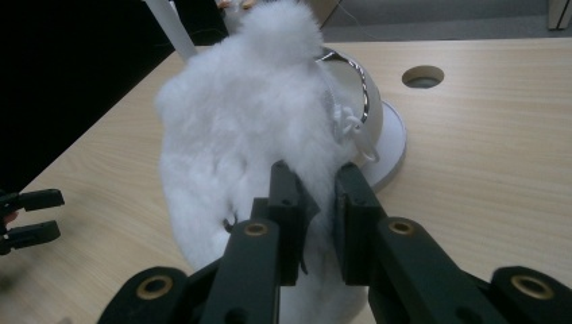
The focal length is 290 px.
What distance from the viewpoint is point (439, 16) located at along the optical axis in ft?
5.17

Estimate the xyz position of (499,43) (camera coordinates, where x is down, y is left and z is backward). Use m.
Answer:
(-0.150, -0.273, -0.371)

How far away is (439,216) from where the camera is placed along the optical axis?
10.01 inches

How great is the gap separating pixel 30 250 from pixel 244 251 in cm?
49.0

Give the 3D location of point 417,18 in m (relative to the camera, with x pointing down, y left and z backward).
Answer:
(-0.802, -0.737, -1.626)

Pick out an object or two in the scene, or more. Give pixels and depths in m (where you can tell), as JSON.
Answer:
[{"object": "mirror", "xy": [364, 101]}, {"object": "plush", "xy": [243, 135], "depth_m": 0.120}]

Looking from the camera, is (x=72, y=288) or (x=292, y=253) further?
(x=72, y=288)

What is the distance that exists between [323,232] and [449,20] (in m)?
1.83

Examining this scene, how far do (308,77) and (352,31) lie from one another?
1.85 meters

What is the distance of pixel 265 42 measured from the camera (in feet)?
0.35

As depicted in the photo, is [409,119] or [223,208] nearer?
[223,208]

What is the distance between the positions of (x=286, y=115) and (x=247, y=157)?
0.096ft

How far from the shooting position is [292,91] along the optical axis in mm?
100

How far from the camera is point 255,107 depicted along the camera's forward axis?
4.43 inches

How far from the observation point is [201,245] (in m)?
0.14

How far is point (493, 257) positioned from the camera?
22.2 cm

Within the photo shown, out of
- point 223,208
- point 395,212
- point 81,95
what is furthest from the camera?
point 81,95

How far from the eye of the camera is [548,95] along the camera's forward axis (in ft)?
0.99
